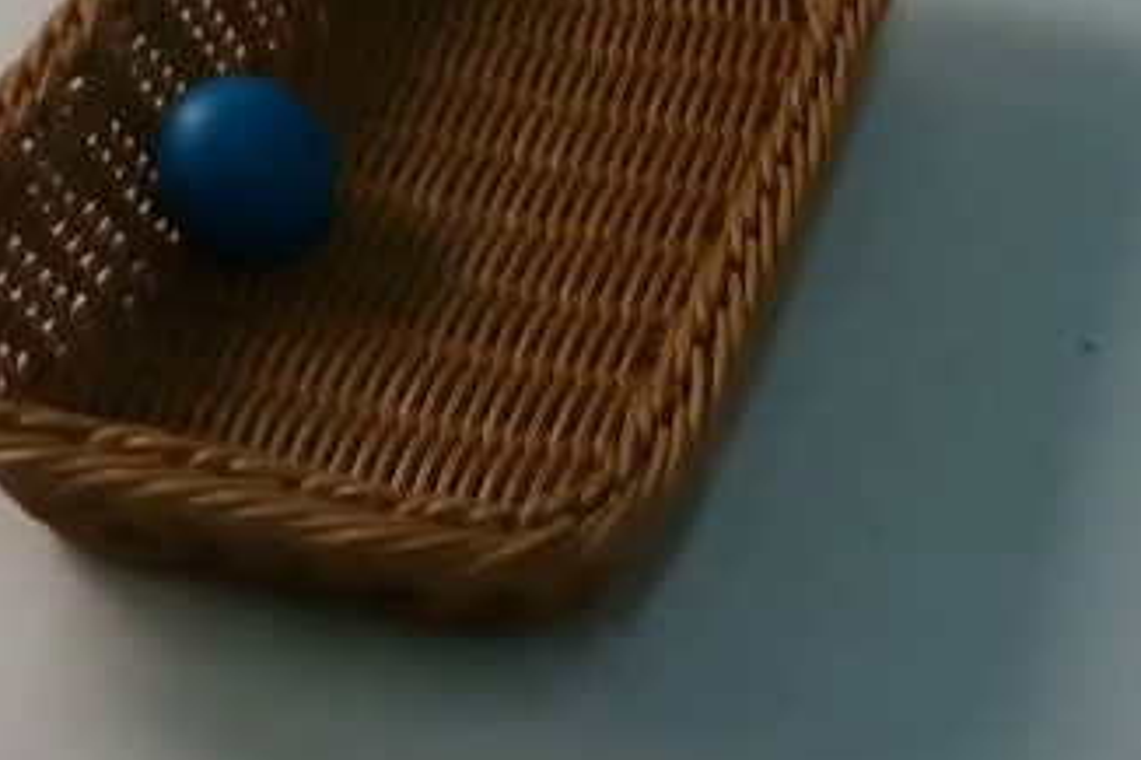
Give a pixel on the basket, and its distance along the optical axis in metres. (222, 478), 0.417 metres
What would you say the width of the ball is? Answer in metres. approximately 0.041 metres
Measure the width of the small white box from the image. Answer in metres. not found
